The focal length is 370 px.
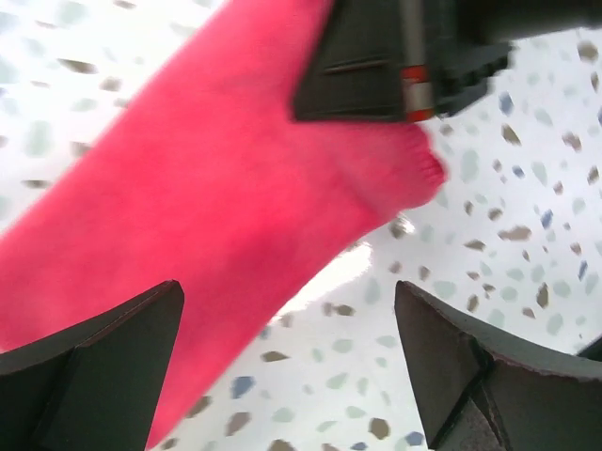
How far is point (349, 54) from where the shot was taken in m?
0.162

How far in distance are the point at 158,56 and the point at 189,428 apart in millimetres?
257

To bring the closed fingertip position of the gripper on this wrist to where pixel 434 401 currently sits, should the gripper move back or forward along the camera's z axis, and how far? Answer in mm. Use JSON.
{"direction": "back", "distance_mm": 43}

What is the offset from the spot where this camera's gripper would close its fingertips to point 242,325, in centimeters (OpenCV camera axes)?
(-3.7, 4.3, 10.5)

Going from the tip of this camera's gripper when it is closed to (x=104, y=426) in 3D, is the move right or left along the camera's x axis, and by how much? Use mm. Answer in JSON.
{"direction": "left", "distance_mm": 42}

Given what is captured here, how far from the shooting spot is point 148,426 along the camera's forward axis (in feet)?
0.379

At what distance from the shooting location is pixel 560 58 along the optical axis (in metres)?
0.311

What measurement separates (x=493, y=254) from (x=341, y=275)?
0.429 ft

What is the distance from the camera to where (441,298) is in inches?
11.46

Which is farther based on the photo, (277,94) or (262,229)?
(262,229)

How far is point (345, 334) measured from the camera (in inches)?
10.84

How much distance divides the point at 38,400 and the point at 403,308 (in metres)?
0.110

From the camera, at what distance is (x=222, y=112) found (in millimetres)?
223

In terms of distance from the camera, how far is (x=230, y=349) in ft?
0.831

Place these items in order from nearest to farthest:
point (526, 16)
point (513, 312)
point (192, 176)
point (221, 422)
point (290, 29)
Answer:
point (526, 16)
point (290, 29)
point (192, 176)
point (221, 422)
point (513, 312)

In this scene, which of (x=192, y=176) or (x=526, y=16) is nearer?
(x=526, y=16)

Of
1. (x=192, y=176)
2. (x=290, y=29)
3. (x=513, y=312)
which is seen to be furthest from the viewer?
(x=513, y=312)

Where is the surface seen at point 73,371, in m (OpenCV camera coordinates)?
(-0.050, 0.031, 0.078)

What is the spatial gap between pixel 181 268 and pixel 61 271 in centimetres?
7.1

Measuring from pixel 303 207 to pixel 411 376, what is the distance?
0.468ft

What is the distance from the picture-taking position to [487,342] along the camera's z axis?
0.277ft

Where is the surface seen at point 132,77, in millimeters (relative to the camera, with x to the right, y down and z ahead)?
(-117, -101, 243)

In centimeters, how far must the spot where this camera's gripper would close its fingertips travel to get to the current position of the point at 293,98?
10.9

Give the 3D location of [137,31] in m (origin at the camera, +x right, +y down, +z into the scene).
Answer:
(-0.114, -0.133, 0.244)

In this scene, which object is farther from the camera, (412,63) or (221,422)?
(221,422)

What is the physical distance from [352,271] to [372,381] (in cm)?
8.7

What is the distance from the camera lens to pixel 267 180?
24.0 cm
